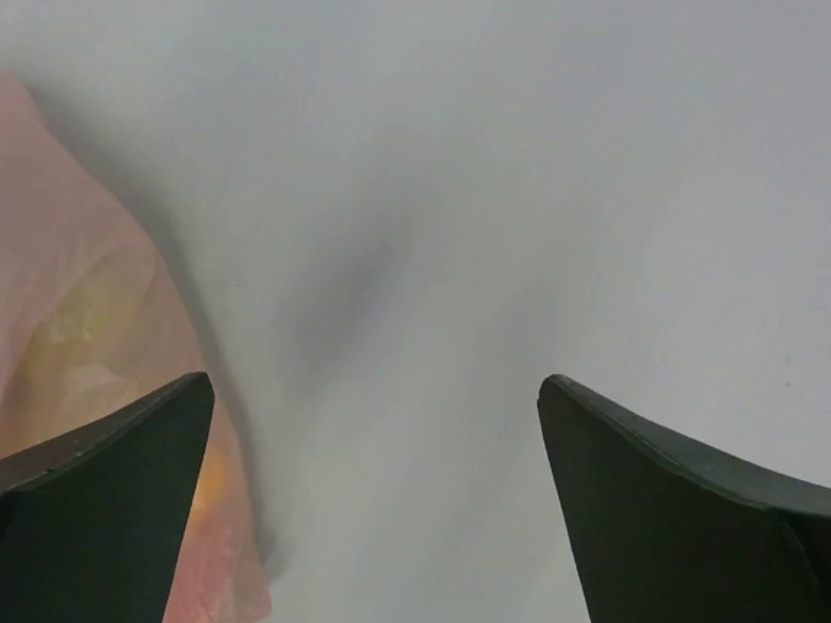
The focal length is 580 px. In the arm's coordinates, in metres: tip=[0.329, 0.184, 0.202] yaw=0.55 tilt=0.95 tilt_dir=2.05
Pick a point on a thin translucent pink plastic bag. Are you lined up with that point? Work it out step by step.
Thin translucent pink plastic bag: at (47, 319)
Going straight down, the gripper lands at: (341, 360)
Error right in the picture ≈ -0.131 m
Error up in the picture ≈ 0.019 m
Picture right, in the arm's axes = (cos(yaw), sin(yaw)) = (cos(0.55), sin(0.55)) = (0.853, 0.523)
Picture up, in the arm's axes = (-sin(yaw), cos(yaw)) = (-0.523, 0.853)
Move = error right × picture right + error up × picture up = -0.131 × (0.853, 0.523) + 0.019 × (-0.523, 0.853) = (-0.122, -0.052) m
New position = tip + move = (0.329, 0.184) + (-0.122, -0.052) = (0.207, 0.132) m
Distance to move = √((-0.122)² + (-0.052)²) = 0.133 m
Lined up (within 0.02 m)? 0.133 ≥ 0.02, so no
